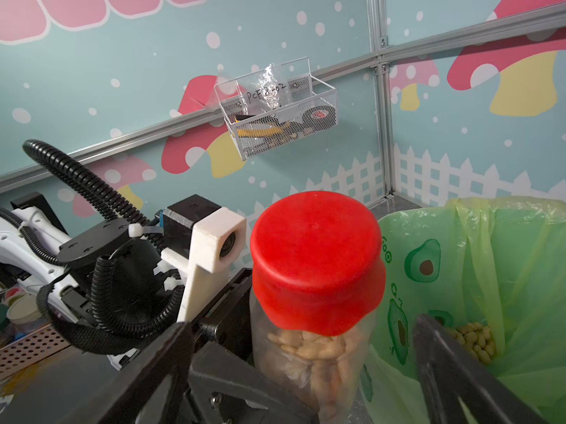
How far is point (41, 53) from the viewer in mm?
478

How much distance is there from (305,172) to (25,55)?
2.131 feet

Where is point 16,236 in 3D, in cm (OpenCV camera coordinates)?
(-27.7, 2.3, 26.5)

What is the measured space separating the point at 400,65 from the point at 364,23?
0.152 meters

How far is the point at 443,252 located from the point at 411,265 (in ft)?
0.145

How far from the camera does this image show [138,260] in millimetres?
197

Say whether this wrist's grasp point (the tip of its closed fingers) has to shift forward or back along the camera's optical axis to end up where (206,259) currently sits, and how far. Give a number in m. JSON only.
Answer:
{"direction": "forward", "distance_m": 0.056}

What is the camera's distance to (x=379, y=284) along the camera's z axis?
11.1 centimetres

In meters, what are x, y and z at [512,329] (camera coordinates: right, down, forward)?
(0.291, 0.139, 0.287)

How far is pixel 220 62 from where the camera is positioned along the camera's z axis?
57.6 cm

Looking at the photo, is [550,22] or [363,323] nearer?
[363,323]

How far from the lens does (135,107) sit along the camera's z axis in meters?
0.555

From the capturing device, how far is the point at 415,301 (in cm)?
32.5

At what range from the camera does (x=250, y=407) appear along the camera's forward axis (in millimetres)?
167

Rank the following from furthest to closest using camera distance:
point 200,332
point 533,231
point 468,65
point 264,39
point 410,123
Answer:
point 410,123
point 264,39
point 468,65
point 533,231
point 200,332

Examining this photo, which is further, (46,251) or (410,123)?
(410,123)

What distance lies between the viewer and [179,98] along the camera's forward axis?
57.5 cm

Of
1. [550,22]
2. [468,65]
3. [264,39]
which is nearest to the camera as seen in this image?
[550,22]

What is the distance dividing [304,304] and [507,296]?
0.337 m

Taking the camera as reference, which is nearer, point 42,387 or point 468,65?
point 468,65

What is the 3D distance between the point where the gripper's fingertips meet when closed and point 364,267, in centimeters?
3.8

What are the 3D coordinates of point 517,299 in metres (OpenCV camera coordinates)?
(0.289, 0.100, 0.277)

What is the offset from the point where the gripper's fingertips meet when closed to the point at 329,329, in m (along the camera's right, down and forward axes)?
(0.014, 0.000, 0.008)

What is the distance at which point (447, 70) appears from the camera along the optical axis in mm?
535

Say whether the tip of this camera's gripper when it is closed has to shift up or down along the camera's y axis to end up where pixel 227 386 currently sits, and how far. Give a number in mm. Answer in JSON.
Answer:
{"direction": "down", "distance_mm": 46}

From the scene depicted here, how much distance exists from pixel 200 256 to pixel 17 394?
31.61 inches

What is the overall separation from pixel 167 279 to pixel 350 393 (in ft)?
0.535
